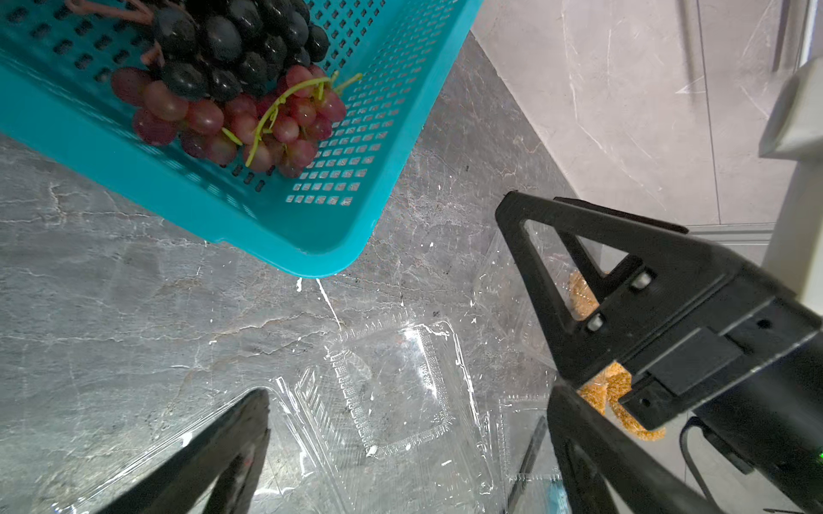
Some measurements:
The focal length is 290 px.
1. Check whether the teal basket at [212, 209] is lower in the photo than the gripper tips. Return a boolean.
False
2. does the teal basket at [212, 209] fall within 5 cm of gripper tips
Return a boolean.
False
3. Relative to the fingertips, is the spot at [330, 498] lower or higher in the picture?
Lower
